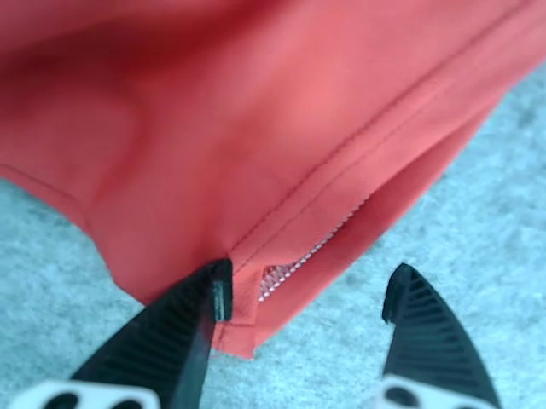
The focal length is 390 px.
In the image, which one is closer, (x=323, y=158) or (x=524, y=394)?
(x=323, y=158)

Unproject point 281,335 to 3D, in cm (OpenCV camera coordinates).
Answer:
(0.5, 5.1, 14.7)

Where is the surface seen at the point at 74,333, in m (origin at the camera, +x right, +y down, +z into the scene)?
(-0.072, 0.050, 0.146)

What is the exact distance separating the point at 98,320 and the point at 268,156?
3.49 inches

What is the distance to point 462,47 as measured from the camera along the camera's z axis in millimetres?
106

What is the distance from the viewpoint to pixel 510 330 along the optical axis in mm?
144

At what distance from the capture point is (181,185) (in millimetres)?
122

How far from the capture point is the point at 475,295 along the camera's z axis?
140 millimetres

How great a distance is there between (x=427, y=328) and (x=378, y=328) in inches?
2.23

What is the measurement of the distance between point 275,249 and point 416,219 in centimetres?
4.9

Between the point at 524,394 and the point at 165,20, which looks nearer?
the point at 165,20

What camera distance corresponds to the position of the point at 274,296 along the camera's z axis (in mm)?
137

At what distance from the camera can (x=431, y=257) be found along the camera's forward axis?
0.445 feet

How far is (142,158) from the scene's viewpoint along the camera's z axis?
0.120m

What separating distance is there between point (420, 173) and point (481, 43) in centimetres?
3.9

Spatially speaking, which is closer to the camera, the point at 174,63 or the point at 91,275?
the point at 174,63

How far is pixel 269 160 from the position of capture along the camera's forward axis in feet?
0.396

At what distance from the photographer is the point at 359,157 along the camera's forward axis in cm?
11.8

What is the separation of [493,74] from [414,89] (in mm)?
21

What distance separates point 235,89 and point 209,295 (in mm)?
59

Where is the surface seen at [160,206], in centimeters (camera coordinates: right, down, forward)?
(-3.4, 0.2, 12.3)
